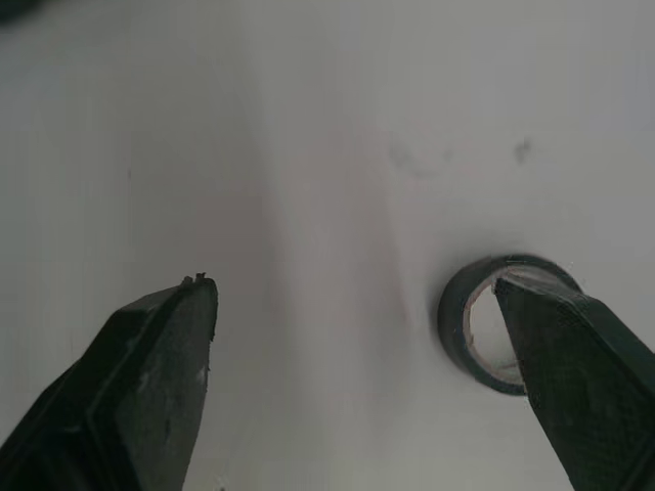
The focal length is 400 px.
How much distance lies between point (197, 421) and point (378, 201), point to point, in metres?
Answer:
~0.100 metres.
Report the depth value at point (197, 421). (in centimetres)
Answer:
~8.2 centimetres.
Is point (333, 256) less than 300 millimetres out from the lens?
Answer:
Yes.
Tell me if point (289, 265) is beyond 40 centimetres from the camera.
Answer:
No.
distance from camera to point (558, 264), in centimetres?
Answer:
~15.0 centimetres.
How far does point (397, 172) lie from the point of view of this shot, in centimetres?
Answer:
~15.5 centimetres.
